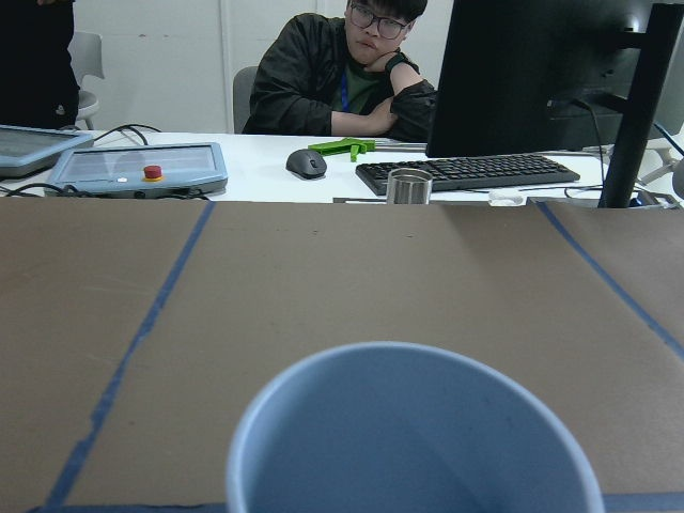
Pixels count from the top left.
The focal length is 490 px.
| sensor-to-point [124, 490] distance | 25 centimeters |
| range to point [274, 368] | 34 centimeters |
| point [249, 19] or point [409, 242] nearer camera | point [409, 242] |
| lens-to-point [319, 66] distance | 128 centimeters |
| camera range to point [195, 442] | 28 centimeters |
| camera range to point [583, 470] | 13 centimeters |
